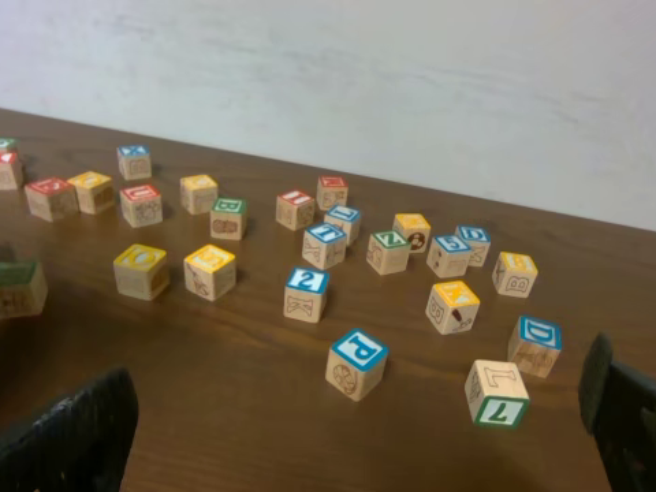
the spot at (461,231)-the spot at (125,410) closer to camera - the spot at (125,410)
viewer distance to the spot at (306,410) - 29.0 centimeters
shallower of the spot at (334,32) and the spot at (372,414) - the spot at (372,414)
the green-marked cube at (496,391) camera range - 27.7 centimeters
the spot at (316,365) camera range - 32.3 centimeters
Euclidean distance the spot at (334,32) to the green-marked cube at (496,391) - 45.0 centimeters
